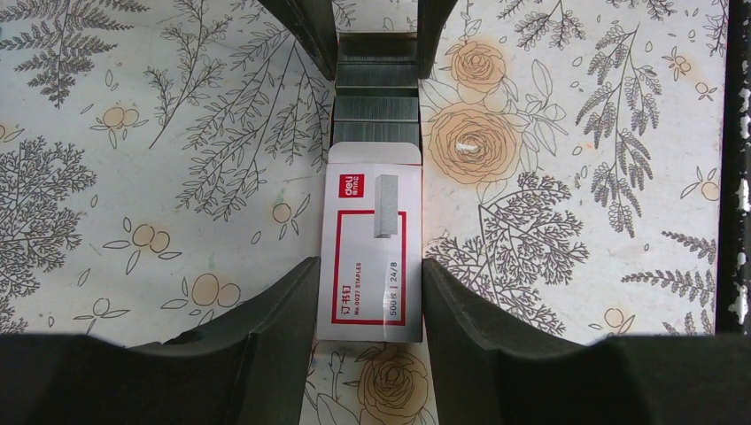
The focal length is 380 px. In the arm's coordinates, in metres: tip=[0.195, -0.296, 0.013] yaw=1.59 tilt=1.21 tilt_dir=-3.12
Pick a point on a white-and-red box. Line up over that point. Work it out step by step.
White-and-red box: pixel (371, 256)
Spot straight below the gripper: (371, 264)
Error right in the image: about 0.000 m
Error up in the image: about 0.001 m
Image right, in the arm's axes = (cos(yaw), sin(yaw)) = (cos(1.59), sin(1.59)) = (-0.019, 1.000)
Image up, in the arm's axes = (-sin(yaw), cos(yaw)) = (-1.000, -0.019)
Move = error right * image right + error up * image up = 0.000 * (-0.019, 1.000) + 0.001 * (-1.000, -0.019) = (-0.001, 0.000) m
Goal = tip + move = (0.195, -0.296) + (-0.001, 0.000) = (0.194, -0.296) m
Length of the move = sqrt((-0.001)^2 + 0.000^2) = 0.001 m
Lined up already (within 0.02 m)? 0.001 < 0.02, so yes
